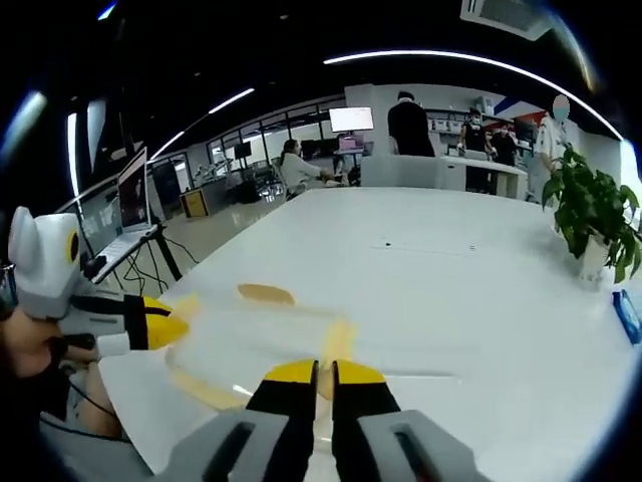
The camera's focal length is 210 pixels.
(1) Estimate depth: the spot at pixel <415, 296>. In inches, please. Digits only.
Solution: 12.3
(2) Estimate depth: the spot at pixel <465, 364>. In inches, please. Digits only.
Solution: 7.5
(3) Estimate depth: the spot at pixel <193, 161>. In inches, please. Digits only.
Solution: 179.0
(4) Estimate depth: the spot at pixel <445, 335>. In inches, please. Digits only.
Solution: 9.3
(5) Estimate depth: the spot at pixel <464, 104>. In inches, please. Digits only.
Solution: 96.8
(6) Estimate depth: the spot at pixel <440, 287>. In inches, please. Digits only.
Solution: 12.5
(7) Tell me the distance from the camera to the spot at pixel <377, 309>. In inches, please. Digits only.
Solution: 12.0
